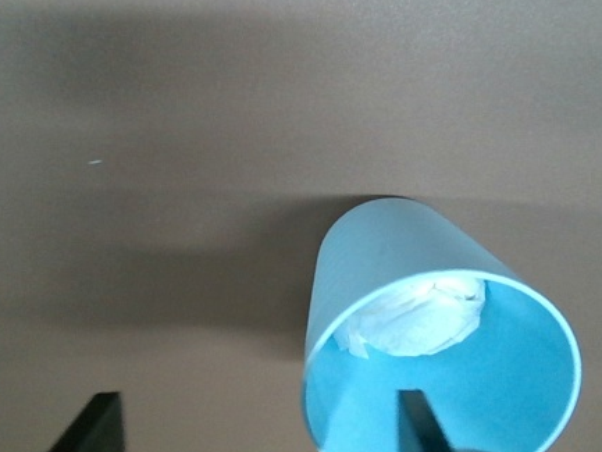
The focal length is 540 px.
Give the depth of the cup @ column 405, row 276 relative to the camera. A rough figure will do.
13 cm
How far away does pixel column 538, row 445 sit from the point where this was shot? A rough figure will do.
15 cm
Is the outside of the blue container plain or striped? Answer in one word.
Plain
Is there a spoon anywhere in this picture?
No, there isn't one.
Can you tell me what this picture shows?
A light blue cup with a crumpled white wad inside sits on a plain grayish-brown surface, with two dark gripper tips at the bottom edge.
